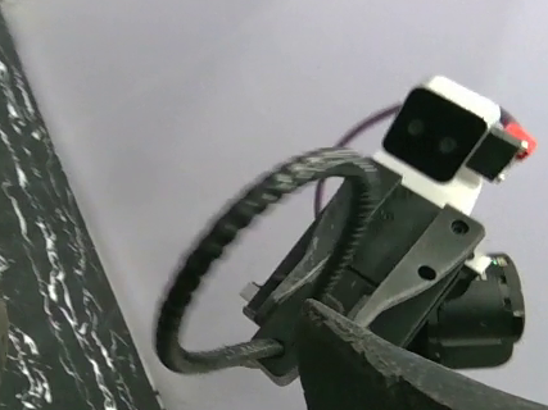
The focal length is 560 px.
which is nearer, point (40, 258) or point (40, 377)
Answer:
Looking at point (40, 258) and point (40, 377), what sits nearer the lens is point (40, 377).
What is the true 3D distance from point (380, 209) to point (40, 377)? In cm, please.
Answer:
distance from point (380, 209) to point (40, 377) is roughly 44.4 cm
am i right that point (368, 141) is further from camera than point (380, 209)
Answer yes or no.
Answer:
yes
